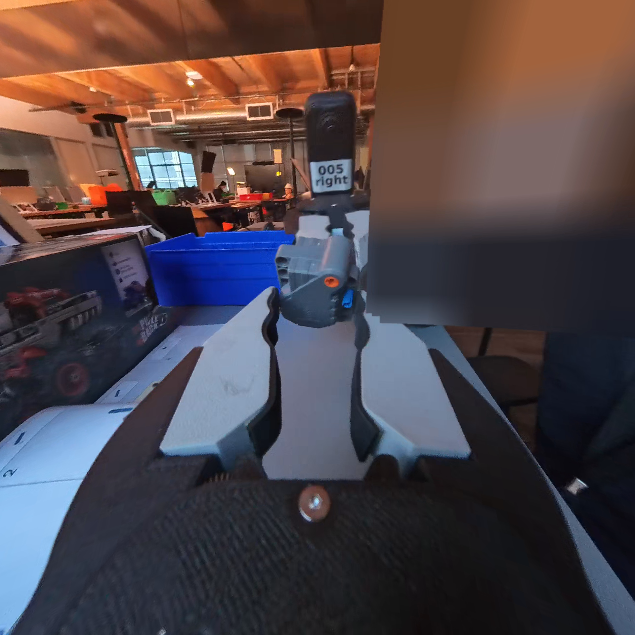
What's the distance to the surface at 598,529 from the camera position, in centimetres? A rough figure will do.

19 centimetres

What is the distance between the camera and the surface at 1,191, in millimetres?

3003 millimetres

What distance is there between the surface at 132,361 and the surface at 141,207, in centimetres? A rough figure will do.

269 centimetres

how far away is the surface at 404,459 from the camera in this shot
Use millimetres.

64 millimetres

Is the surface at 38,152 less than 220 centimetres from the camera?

No

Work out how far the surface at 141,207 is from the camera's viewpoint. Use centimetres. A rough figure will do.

238 centimetres

